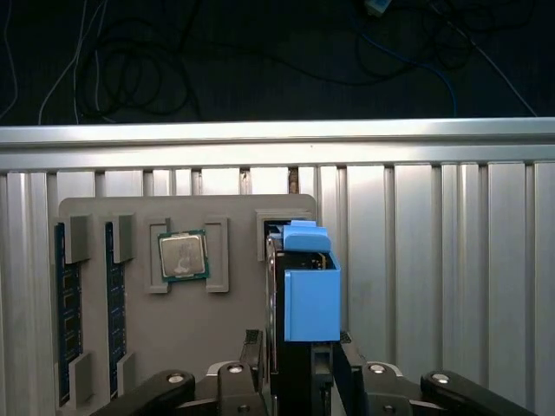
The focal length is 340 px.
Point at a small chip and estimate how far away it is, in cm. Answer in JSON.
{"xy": [184, 259], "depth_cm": 26.2}
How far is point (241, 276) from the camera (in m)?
0.27
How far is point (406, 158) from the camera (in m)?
0.28
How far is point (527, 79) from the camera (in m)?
1.11
